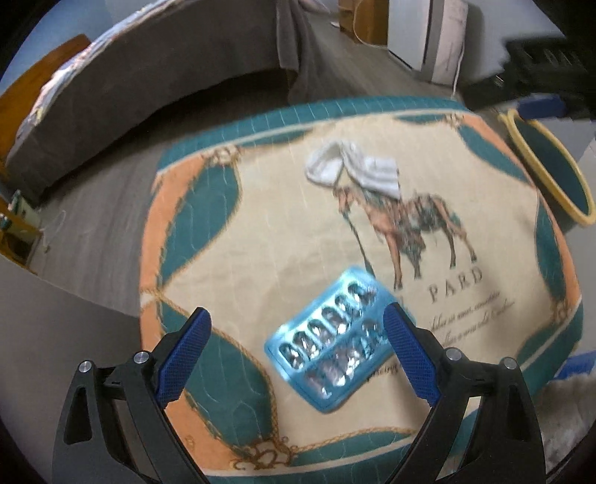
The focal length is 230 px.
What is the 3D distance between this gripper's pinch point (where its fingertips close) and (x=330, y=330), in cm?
3.8

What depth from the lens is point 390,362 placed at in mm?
141

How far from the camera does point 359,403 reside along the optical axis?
131mm

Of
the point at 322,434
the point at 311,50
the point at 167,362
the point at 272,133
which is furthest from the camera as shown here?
the point at 311,50

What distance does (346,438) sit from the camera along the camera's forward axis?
119 millimetres

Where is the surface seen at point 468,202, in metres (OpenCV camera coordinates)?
(0.179, -0.046, 0.190)

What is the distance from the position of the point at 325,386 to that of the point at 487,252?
19.0 centimetres

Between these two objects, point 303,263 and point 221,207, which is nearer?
point 303,263

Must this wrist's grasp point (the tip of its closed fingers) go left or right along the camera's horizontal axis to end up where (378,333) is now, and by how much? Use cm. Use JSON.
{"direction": "right", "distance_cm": 5.6}

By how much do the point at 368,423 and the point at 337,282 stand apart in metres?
0.112

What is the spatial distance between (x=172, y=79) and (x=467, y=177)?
826mm

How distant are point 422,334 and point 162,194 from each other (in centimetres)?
27.2

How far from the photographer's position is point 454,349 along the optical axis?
0.067 m

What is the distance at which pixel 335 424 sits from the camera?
125 millimetres

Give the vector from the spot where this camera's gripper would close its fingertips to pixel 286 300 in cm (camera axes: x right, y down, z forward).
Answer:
(-0.9, 0.6, 4.0)

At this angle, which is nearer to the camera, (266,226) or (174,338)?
(174,338)

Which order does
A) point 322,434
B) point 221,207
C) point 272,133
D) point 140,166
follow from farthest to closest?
1. point 140,166
2. point 272,133
3. point 221,207
4. point 322,434

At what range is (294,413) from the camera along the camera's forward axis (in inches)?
5.17

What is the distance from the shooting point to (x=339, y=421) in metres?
0.126

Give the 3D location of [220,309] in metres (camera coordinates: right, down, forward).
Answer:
(-0.062, 0.051, 0.171)

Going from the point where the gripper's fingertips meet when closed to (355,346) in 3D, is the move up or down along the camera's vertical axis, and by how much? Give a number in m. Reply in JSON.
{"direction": "down", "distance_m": 0.034}

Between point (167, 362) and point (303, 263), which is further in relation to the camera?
point (303, 263)

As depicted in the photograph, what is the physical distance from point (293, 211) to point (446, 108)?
29.1 cm

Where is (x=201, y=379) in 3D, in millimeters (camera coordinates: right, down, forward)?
(-76, 104, 145)

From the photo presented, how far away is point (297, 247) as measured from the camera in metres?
0.190

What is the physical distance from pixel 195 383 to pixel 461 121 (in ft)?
1.451

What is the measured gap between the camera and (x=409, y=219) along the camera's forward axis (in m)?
0.191
